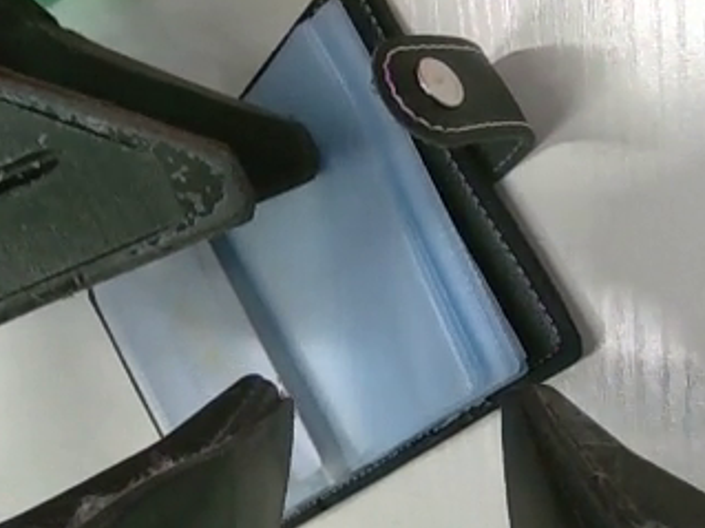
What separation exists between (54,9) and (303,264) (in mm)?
131

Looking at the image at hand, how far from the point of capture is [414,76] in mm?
141

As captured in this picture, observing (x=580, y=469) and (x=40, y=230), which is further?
(x=40, y=230)

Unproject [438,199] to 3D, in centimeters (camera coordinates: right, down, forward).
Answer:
(2.0, -1.4, 18.9)

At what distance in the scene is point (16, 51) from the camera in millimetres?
214

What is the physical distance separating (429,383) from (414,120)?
7.9 cm

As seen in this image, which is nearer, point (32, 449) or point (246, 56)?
point (246, 56)

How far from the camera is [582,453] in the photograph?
0.101 meters

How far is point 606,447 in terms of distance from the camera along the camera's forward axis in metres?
0.103

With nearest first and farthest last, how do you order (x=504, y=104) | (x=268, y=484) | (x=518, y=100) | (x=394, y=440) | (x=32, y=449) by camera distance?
(x=268, y=484)
(x=504, y=104)
(x=518, y=100)
(x=394, y=440)
(x=32, y=449)

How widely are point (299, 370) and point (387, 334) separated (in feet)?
0.111

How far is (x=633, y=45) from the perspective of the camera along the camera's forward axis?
0.158 m

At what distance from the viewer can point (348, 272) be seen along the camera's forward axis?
0.209 metres

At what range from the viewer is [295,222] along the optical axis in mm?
219

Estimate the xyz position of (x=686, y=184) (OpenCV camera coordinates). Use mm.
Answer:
(62, -15, 156)

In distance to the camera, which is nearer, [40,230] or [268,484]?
[268,484]

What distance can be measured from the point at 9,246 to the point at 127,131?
0.031 meters

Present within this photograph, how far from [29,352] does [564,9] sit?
0.259m

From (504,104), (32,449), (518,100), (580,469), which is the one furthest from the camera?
(32,449)

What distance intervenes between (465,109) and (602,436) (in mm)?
62

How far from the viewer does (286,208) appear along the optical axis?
22.1 centimetres

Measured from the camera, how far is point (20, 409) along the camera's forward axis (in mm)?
360

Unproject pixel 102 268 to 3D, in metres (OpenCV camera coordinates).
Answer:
(-0.045, 0.001, 0.160)
